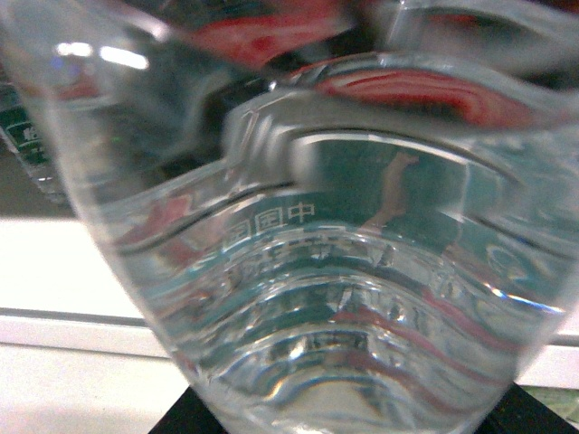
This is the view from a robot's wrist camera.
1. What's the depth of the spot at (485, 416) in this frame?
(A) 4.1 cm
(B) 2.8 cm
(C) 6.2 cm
(C)
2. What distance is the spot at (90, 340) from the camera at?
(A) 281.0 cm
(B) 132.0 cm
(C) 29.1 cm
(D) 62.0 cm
(C)
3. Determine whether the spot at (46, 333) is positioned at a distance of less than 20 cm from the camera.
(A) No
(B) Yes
(A)
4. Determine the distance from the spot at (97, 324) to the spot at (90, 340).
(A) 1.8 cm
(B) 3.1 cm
(A)
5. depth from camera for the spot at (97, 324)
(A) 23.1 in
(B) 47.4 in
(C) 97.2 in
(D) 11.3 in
(D)
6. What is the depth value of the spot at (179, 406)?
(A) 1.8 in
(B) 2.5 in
(B)
